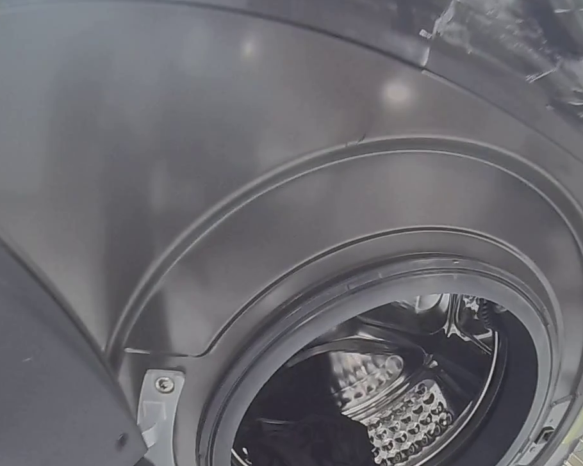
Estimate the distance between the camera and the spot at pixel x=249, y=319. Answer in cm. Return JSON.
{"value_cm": 17.6}
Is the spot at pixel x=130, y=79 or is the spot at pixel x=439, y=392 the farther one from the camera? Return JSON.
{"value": "spot at pixel x=439, y=392"}
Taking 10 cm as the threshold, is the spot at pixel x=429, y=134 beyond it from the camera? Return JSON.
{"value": true}
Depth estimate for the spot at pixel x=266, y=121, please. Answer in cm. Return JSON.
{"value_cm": 15.1}
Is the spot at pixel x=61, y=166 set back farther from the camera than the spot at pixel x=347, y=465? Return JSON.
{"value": false}
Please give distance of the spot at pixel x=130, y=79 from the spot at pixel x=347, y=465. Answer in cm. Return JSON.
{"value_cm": 48.6}
